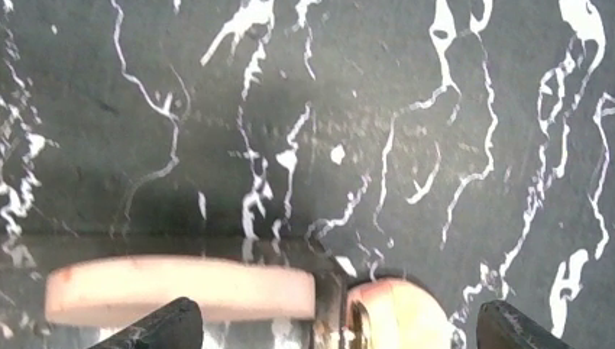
In this photo, does point x=426, y=74 lie less than 55 centimetres from the point the shot was taken from? (yes/no)
yes
Checking: how far is point x=274, y=186 from my camera right now in centimeters?
I'd estimate 26.5 centimetres.
Range to point x=439, y=47 in centimeters?
Point x=439, y=47 sits about 26.5 centimetres away.
Please determine whether point x=45, y=118 is closer to the camera than point x=256, y=307. (yes/no)
no
How far into the scene is point x=20, y=180, counting from the camera in centimeters?
It's 25.7 centimetres away.
